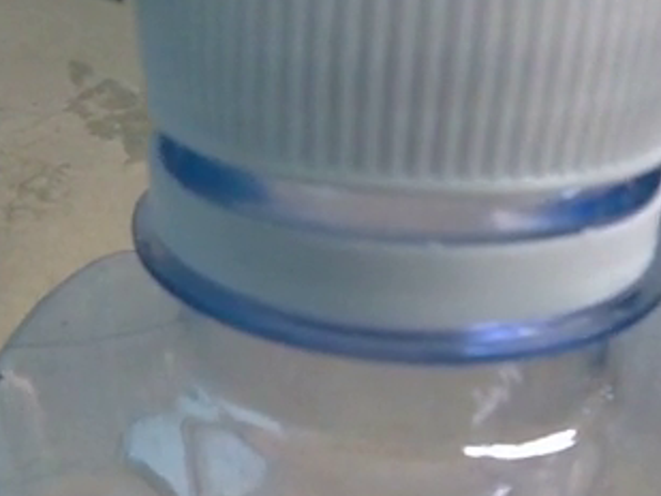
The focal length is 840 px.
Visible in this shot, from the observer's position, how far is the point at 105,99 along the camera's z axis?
18.12 inches

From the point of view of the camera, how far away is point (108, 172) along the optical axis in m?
0.40

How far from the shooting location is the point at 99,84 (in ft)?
1.56

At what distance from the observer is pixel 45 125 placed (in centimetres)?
42.6

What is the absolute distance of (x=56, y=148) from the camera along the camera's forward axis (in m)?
0.41
